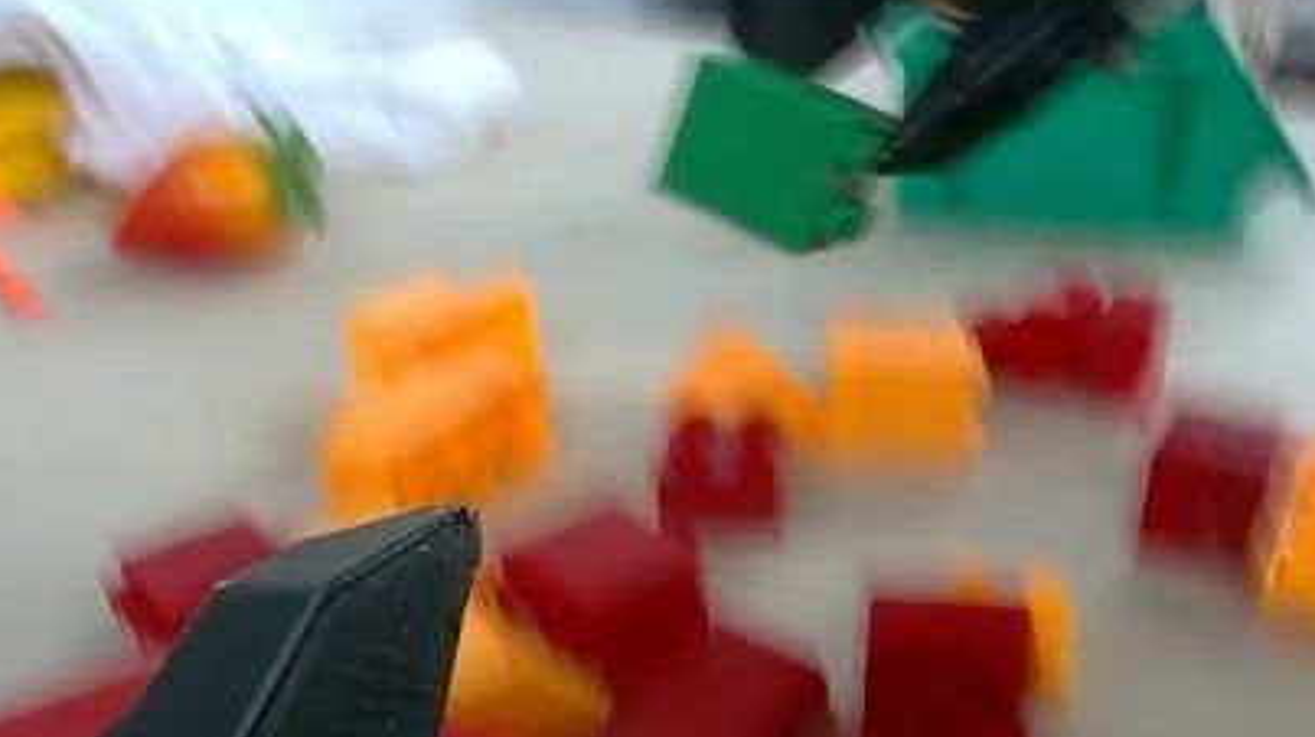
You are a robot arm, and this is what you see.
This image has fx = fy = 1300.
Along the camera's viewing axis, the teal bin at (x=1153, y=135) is 54.3 cm out.
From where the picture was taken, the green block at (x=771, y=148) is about 33.6 cm away.
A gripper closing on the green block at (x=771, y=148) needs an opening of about 5.6 cm.
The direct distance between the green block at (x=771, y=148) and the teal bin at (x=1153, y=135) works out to 26.4 cm.
